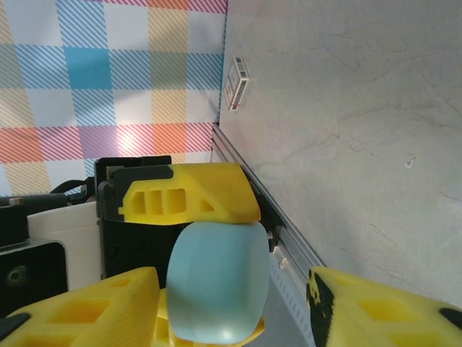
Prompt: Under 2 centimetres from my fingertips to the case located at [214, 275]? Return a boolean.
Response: True

